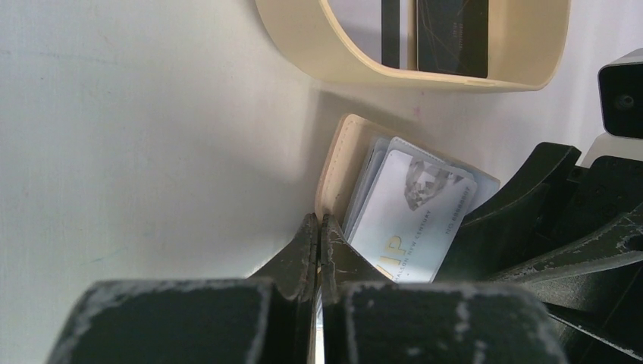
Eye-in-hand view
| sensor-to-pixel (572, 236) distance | 0.166 m. |
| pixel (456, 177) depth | 0.167 m. |
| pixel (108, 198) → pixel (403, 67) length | 0.143 m. |
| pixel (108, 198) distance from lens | 0.101 m. |
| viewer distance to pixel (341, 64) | 0.108 m. |
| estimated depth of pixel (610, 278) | 0.131 m. |
